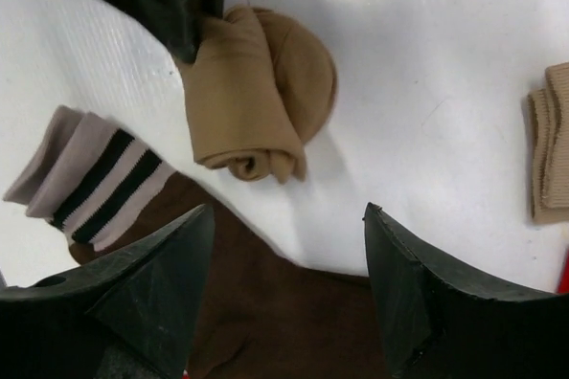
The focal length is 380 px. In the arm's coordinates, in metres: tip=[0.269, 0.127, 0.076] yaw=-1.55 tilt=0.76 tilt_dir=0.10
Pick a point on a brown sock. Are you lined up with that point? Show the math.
Brown sock: at (260, 83)
Where the gripper would land, going straight down: (302, 186)
Gap right in the picture ~ -0.014 m
Gap up in the picture ~ 0.052 m
Picture right, in the arm's axes = (cos(yaw), sin(yaw)) = (cos(-1.55), sin(-1.55)) = (0.021, -1.000)
Picture up, in the arm's axes = (-sin(yaw), cos(yaw)) = (1.000, 0.021)
Move = gap right * picture right + gap up * picture up = -0.014 * (0.021, -1.000) + 0.052 * (1.000, 0.021) = (0.052, 0.015) m
Target = tip + move = (0.269, 0.127) + (0.052, 0.015) = (0.321, 0.142) m
Distance to move = sqrt(0.052**2 + 0.015**2) = 0.054 m
Lined up (within 0.02 m)? 0.054 >= 0.02, so no
